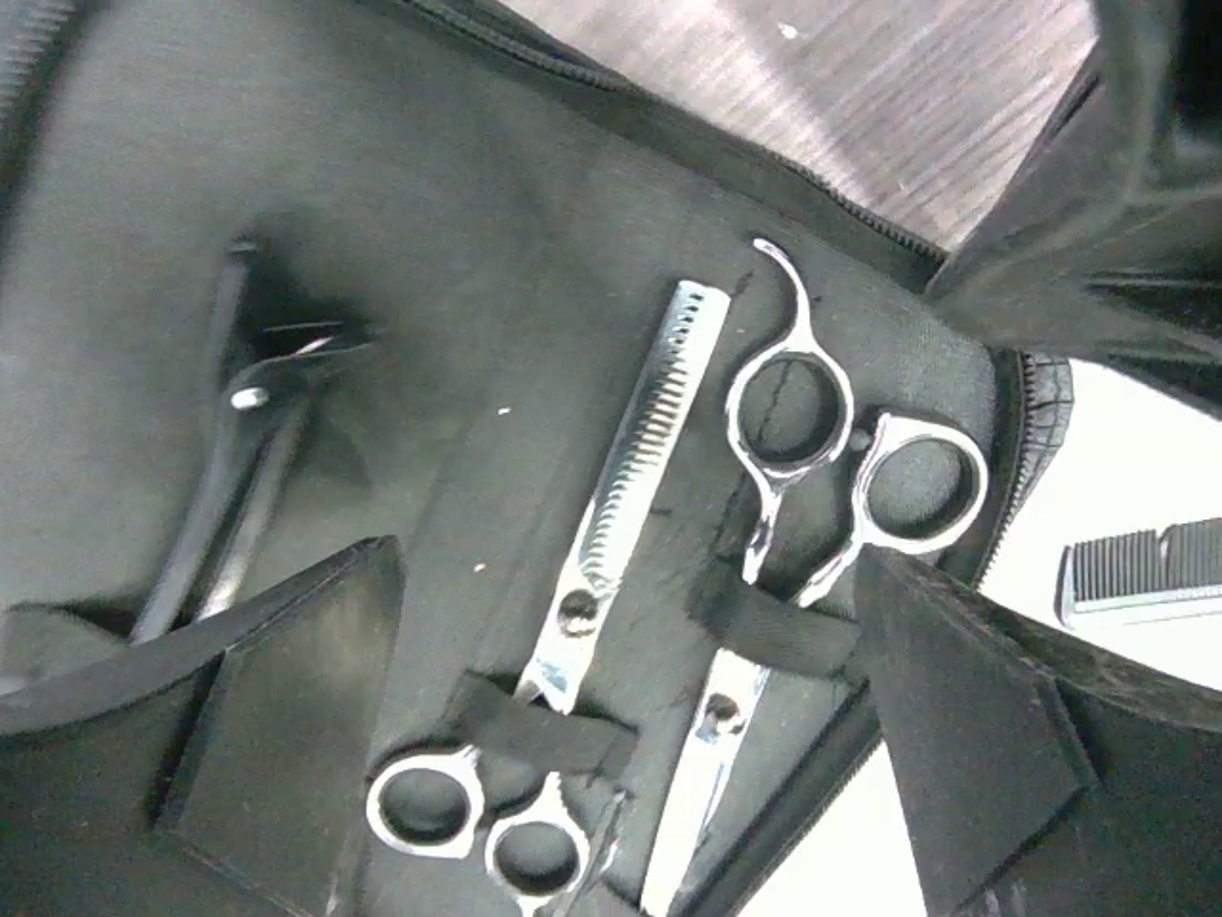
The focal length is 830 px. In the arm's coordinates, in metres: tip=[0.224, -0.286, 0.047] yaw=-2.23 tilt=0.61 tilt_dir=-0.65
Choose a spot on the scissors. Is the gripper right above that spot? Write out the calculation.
Scissors: at (734, 686)
Spot straight below the gripper: (625, 524)
Error right in the image ≈ 0.024 m
Error up in the image ≈ -0.037 m
Image right, in the arm's axes = (cos(yaw), sin(yaw)) = (cos(-2.23), sin(-2.23)) = (-0.612, -0.790)
Image up, in the arm's axes = (-sin(yaw), cos(yaw)) = (0.790, -0.612)
Move = error right · image right + error up · image up = 0.024 · (-0.612, -0.790) + (-0.037) · (0.790, -0.612) = (-0.044, 0.004) m
New position = tip + move = (0.224, -0.286) + (-0.044, 0.004) = (0.180, -0.282) m
Distance to move = √((-0.044)² + 0.004²) = 0.044 m
Lined up (within 0.02 m)? 0.044 ≥ 0.02, so no
